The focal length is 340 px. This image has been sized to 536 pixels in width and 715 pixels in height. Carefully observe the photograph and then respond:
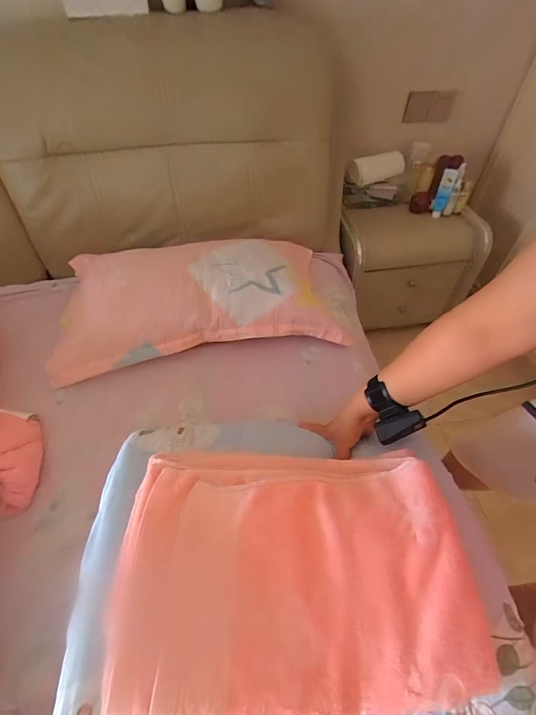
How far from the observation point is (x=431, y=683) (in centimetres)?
30.6

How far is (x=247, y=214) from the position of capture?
1.05 m

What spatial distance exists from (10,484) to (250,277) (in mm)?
647

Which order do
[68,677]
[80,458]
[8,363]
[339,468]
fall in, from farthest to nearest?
[8,363], [80,458], [339,468], [68,677]

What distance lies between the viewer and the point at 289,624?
1.120 feet

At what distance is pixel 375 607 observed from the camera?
35.1 cm

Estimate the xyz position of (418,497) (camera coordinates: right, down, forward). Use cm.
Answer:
(18.8, 17.5, 41.7)

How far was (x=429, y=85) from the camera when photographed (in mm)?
1184

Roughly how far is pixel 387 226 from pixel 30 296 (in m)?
1.27

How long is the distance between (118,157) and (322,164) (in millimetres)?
677

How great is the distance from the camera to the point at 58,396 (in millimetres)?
781

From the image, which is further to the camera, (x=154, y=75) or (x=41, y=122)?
(x=41, y=122)

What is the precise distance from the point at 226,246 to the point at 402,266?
0.70 m

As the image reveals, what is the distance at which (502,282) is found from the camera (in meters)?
0.36

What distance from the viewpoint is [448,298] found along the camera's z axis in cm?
138.7

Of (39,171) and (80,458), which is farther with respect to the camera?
(39,171)

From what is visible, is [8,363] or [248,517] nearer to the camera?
[248,517]

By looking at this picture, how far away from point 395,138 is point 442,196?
1.097 ft

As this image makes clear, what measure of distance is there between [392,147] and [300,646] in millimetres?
1633

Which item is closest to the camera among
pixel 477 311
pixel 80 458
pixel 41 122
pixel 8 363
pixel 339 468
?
pixel 477 311

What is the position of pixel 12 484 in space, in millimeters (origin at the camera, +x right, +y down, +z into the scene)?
(-470, 233, 617)

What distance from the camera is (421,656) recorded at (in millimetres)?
319

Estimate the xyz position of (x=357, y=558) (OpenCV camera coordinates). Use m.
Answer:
(0.101, 0.227, 0.380)
